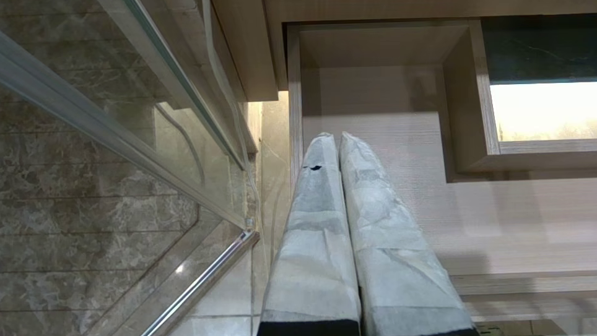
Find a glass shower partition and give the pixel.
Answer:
(90, 123)

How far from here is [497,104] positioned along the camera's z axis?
27.86 inches

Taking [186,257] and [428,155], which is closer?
[428,155]

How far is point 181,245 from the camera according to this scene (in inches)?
34.53

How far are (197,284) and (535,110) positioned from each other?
28.69 inches

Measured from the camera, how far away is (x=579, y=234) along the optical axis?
635 mm

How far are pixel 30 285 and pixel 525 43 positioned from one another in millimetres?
1111

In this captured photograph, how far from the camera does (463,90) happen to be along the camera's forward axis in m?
0.614

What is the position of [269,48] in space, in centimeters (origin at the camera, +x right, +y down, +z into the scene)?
(-4.2, -17.3, 58.0)

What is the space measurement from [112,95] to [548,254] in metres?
0.655

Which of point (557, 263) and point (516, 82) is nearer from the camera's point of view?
point (557, 263)

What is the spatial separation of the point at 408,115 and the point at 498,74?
20.0 centimetres

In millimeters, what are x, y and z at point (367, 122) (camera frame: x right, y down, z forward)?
(117, -77, 683)

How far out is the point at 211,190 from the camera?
1.900ft

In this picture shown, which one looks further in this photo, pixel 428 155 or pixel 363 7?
pixel 428 155

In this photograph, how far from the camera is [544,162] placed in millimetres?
606

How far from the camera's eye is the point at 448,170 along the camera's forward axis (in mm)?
661

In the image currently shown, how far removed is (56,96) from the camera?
227 millimetres
